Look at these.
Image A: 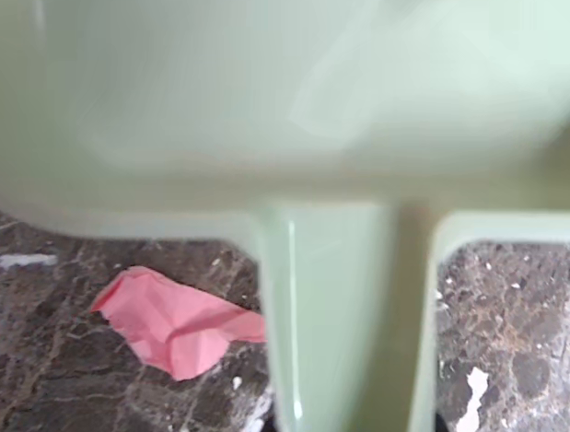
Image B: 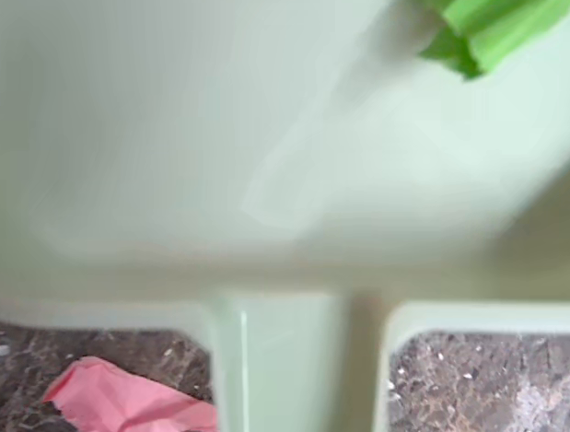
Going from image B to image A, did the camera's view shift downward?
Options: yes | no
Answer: yes
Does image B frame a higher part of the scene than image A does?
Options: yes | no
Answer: yes
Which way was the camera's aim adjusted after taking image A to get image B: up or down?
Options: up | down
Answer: up
